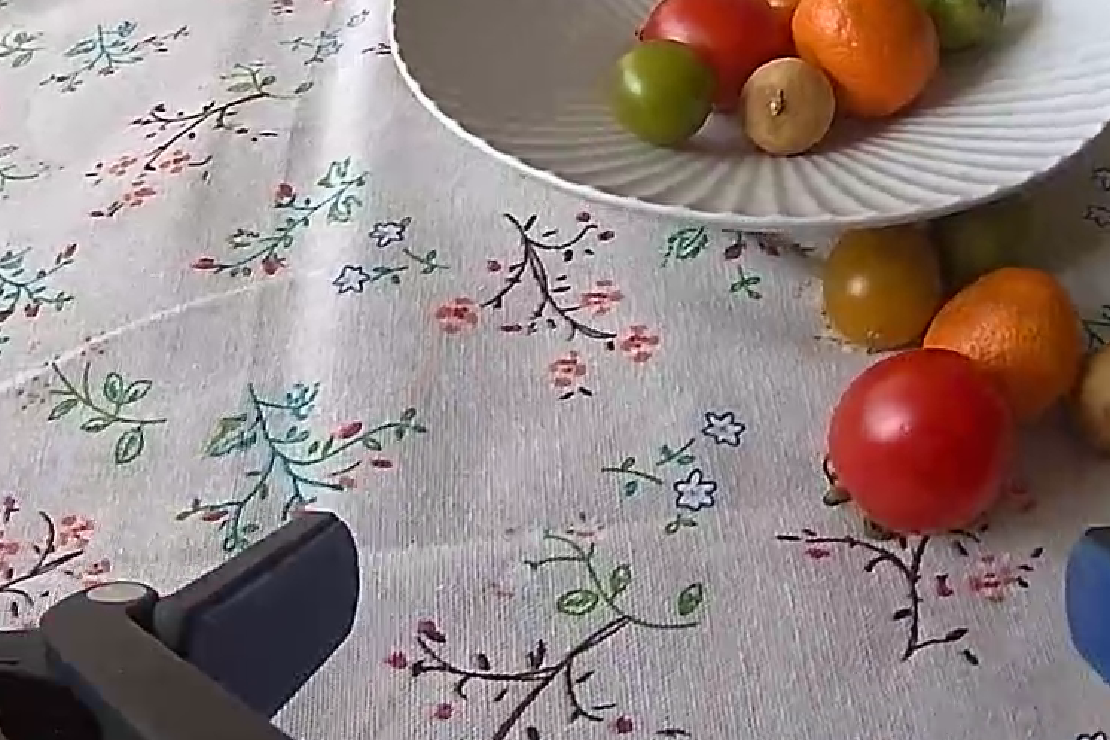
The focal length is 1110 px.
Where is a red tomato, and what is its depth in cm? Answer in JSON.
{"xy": [923, 435], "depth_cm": 20.3}
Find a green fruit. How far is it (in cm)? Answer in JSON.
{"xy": [658, 85], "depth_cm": 27.8}
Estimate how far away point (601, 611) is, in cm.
20.7
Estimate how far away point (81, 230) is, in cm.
28.0
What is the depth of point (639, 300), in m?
0.27
